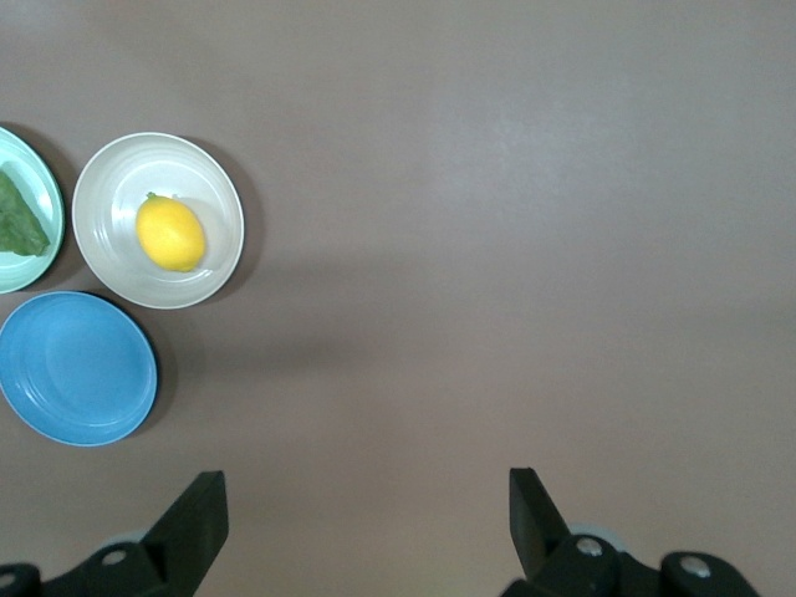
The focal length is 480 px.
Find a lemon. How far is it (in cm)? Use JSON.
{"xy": [169, 234], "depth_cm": 50.6}
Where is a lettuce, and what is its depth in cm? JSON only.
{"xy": [19, 223], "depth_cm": 54.7}
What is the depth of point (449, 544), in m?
0.63
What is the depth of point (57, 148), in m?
0.56
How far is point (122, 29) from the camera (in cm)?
52.8
